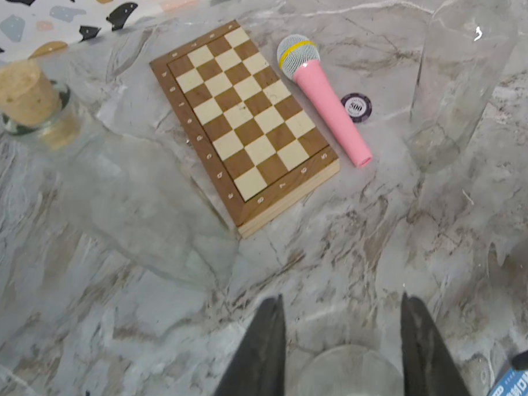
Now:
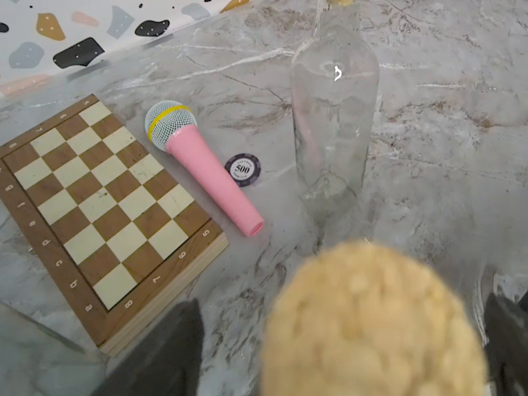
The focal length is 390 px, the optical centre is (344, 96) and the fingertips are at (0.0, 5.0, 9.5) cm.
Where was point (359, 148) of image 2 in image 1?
[468, 107]
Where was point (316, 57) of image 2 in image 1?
[458, 16]
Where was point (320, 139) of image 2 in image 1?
[438, 93]
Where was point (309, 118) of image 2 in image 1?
[433, 72]
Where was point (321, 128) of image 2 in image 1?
[442, 83]
